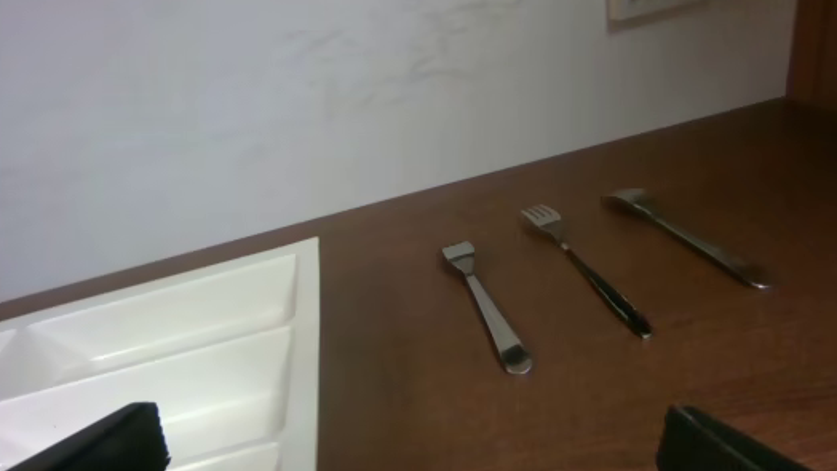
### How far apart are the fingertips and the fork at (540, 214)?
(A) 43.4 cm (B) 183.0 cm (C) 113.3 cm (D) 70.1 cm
A

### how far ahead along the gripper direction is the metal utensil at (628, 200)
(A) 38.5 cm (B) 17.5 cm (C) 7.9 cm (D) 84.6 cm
A

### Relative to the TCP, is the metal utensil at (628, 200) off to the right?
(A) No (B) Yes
B

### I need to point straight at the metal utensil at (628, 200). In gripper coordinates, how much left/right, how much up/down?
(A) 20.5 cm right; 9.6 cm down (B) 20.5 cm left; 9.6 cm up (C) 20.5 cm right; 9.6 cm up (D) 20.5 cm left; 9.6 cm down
A

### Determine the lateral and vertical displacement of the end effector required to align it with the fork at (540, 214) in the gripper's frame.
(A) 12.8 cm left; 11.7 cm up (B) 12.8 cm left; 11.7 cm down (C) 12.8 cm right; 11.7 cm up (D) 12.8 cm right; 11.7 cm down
D

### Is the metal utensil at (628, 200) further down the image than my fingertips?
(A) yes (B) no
B

